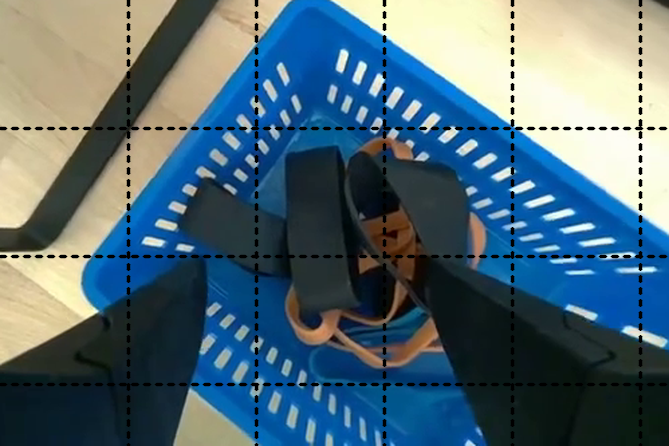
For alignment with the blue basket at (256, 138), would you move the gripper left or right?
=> The lateral correction needed for the blue basket at (256, 138) is to the left.
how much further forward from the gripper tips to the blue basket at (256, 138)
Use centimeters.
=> Depth-wise, along the approach, the blue basket at (256, 138) lies in front of the fingers by 6.0 centimetres.
